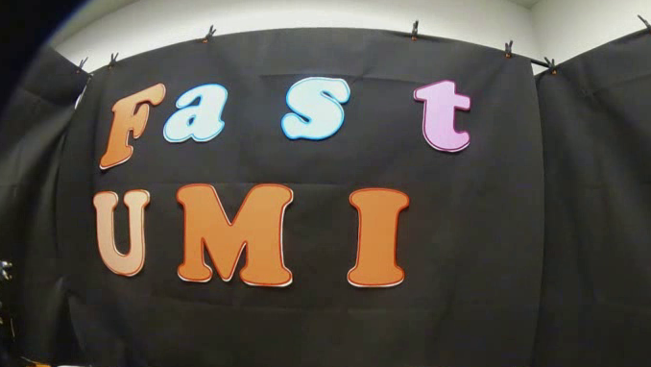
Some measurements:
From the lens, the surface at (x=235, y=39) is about 101.4 cm away.
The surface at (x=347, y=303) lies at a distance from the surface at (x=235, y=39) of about 110.5 cm.
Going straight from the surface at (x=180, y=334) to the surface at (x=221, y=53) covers 106.3 cm.
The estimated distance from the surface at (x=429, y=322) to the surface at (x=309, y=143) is 69.2 cm.
